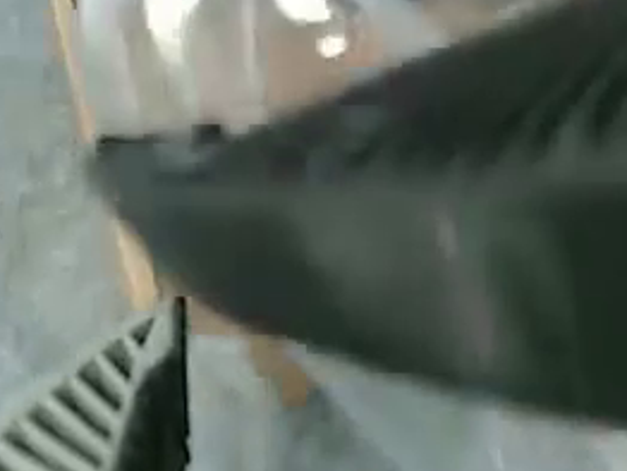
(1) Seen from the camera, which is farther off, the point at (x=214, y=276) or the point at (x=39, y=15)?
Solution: The point at (x=39, y=15).
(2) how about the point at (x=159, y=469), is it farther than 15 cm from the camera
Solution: No.
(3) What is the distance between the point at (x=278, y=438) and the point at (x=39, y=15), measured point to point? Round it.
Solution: 17 cm.
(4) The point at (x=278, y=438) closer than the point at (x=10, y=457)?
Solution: No.
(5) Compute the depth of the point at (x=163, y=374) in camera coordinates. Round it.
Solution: 12 cm.
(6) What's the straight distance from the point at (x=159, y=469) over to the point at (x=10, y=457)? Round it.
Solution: 2 cm.
